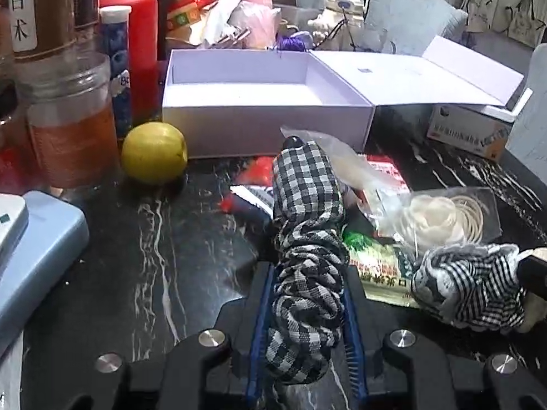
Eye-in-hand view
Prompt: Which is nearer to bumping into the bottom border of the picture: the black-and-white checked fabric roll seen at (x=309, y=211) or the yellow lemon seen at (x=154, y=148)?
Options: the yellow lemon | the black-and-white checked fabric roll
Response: the black-and-white checked fabric roll

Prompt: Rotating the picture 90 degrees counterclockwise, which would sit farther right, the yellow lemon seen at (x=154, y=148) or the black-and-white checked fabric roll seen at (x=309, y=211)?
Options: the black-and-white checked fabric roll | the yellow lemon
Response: the black-and-white checked fabric roll

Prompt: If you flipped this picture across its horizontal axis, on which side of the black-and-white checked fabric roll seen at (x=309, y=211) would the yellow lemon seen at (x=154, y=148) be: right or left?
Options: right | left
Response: left

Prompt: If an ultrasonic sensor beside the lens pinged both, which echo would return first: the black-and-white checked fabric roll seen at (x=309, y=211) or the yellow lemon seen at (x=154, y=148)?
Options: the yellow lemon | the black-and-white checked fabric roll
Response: the black-and-white checked fabric roll

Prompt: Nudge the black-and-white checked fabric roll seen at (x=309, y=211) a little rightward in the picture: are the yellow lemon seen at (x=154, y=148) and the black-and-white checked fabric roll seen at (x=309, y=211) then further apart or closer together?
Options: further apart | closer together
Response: further apart

